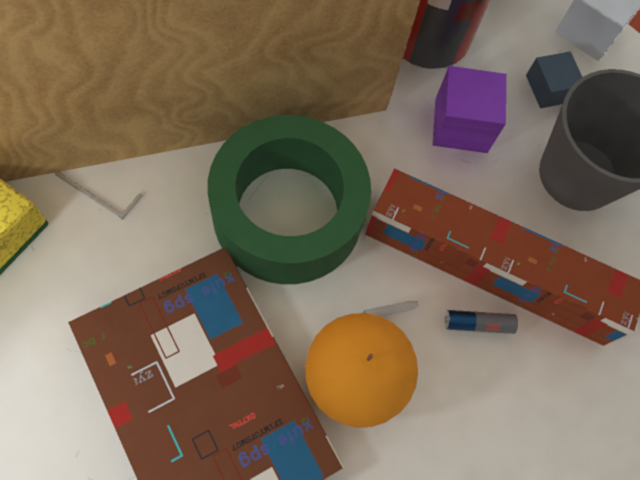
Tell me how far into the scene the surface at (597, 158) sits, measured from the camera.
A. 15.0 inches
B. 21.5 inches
B
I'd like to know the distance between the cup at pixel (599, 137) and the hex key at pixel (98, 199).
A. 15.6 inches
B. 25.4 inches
A
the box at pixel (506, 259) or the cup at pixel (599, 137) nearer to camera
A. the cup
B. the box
B
